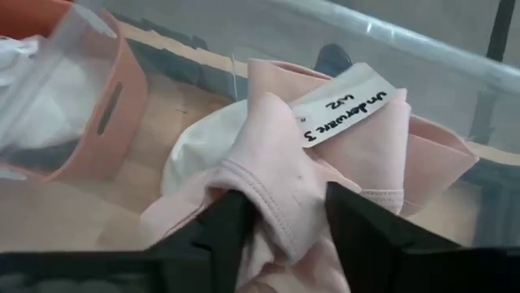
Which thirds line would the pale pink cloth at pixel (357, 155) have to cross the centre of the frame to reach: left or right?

left

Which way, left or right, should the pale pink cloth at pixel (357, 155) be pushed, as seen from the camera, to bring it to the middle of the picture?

left

